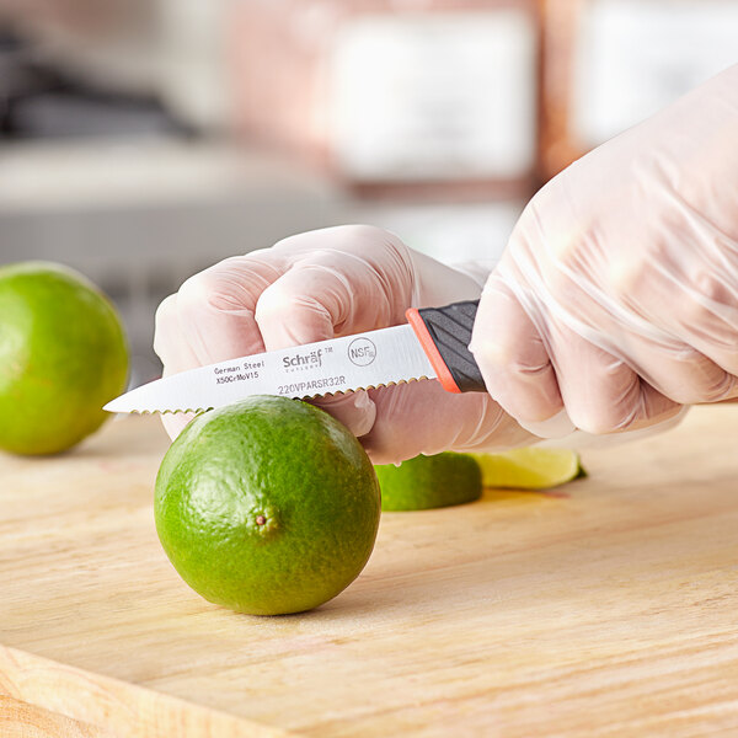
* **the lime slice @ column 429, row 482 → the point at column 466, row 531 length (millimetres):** 27
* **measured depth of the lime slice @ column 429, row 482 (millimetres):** 546
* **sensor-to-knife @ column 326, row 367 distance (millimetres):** 480
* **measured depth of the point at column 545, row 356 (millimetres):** 470
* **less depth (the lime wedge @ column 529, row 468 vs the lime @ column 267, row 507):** lime
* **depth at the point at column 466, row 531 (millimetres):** 525
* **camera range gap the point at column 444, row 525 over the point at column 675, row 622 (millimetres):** 77
